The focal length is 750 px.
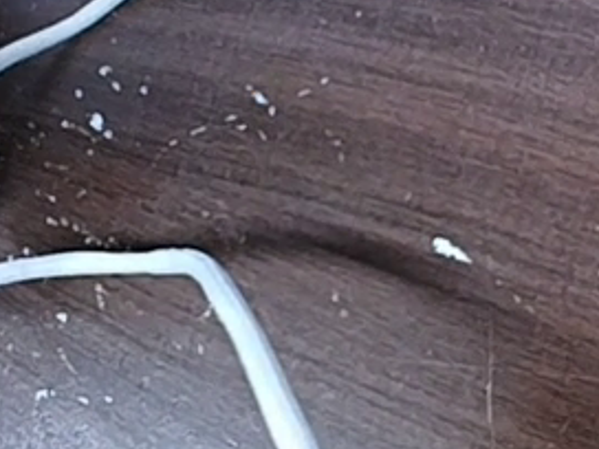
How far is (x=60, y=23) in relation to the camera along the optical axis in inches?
8.28

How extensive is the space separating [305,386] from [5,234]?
10.1cm

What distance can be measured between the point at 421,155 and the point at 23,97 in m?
0.124

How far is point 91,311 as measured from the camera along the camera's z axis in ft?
0.619

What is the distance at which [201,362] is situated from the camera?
17.4cm

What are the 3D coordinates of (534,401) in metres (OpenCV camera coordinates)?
(0.048, 0.037, 0.146)

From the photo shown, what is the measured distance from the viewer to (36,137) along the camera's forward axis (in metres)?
0.209

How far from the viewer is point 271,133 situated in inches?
7.17

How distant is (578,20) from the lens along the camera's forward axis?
16.1cm

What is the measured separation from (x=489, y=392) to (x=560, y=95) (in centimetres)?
6.8

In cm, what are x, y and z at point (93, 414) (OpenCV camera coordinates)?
(-5.3, 4.8, 18.2)

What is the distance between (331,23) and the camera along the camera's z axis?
18.4 centimetres

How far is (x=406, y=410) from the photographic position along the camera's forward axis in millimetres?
155

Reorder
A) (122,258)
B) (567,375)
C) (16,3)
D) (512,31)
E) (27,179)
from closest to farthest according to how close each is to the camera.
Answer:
(567,375) → (512,31) → (122,258) → (27,179) → (16,3)

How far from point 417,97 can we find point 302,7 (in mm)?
41

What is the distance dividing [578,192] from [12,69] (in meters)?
0.170

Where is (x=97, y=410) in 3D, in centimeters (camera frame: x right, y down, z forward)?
(-5.1, 4.7, 18.2)

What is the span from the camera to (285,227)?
0.175 m

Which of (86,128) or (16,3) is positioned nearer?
(86,128)

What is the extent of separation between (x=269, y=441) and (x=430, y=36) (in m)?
0.102

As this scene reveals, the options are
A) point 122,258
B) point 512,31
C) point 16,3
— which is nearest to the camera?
point 512,31

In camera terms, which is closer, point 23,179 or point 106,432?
point 106,432

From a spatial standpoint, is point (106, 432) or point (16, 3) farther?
point (16, 3)
